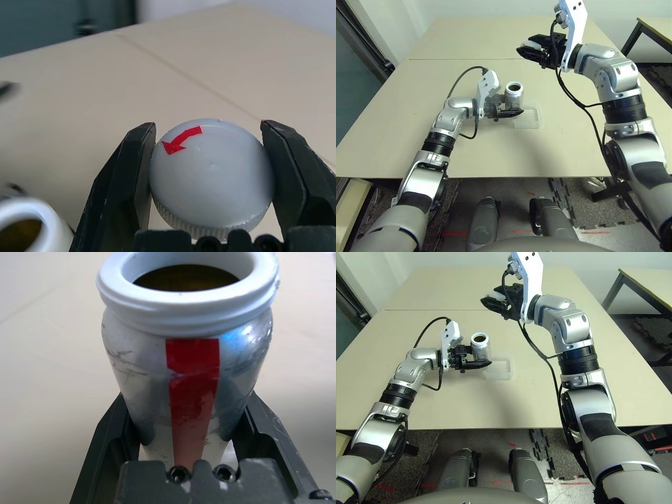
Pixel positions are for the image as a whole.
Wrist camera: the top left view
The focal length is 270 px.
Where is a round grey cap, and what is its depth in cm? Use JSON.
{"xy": [209, 180], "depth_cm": 10.0}
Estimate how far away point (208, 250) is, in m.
0.064
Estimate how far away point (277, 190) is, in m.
0.102
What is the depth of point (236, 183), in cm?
10.0
